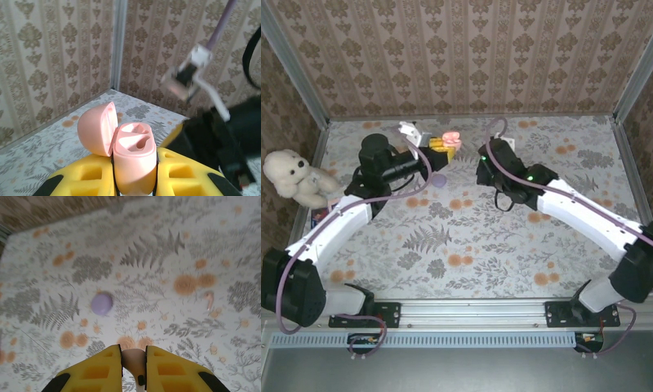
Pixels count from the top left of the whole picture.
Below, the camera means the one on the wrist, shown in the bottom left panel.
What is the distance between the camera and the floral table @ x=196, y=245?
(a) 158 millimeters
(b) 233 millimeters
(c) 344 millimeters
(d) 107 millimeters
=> c
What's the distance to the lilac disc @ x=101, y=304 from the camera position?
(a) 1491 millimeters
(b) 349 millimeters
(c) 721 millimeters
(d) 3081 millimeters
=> b
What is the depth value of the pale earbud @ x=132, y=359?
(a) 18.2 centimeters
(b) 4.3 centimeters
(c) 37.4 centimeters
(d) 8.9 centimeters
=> d
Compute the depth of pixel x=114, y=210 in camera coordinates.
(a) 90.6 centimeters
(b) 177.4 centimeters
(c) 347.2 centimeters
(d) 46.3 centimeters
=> d
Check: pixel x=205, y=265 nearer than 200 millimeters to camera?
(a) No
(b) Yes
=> a
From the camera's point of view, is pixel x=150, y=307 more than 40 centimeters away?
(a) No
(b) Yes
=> a
